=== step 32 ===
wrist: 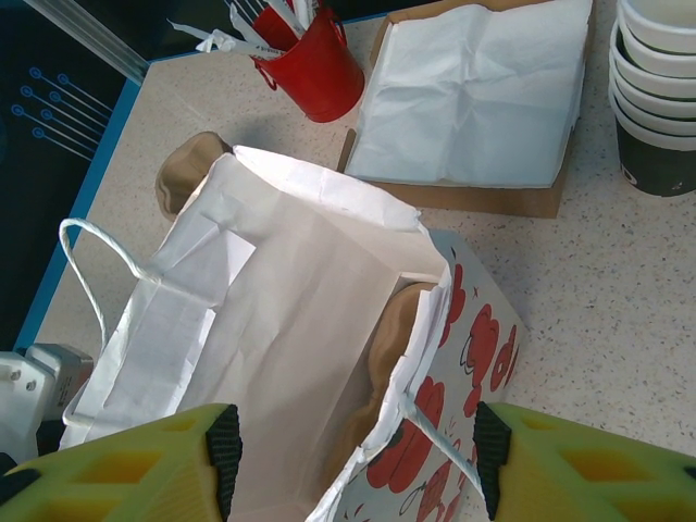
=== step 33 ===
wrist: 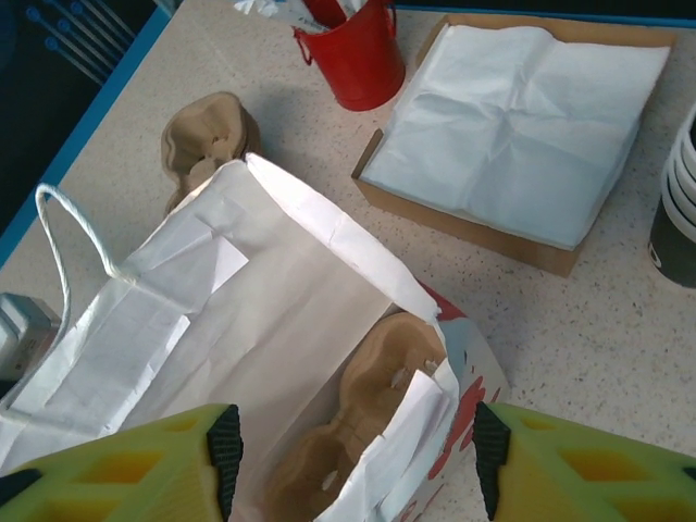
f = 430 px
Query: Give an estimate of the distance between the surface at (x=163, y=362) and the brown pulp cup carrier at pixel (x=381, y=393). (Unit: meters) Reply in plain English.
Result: 0.205 metres
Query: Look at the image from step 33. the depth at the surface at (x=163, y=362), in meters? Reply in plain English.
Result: 0.213 metres, roughly.
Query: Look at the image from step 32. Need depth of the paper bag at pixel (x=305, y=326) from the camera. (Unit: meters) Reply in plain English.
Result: Around 0.295 metres.
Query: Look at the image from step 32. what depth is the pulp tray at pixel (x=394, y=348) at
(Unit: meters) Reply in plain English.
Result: Depth: 0.368 metres.
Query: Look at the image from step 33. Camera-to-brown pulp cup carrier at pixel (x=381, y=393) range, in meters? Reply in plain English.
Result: About 0.366 metres.
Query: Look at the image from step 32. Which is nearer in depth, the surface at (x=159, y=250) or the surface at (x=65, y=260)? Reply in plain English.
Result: It looks like the surface at (x=159, y=250) is nearer.
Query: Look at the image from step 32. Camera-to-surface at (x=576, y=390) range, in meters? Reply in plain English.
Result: Depth: 0.328 metres.
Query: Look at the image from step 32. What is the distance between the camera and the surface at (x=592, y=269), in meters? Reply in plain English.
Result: Around 0.350 metres.
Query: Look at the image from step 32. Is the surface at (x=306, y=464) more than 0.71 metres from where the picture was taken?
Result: no
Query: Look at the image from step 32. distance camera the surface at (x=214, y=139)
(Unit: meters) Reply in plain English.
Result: It's roughly 0.501 metres from the lens.
